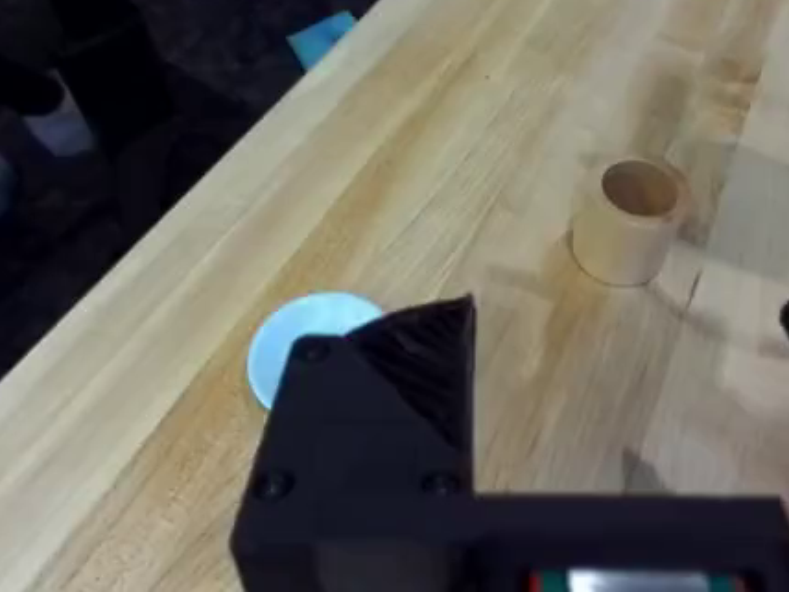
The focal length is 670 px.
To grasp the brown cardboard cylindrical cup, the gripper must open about 5.5 centimetres.
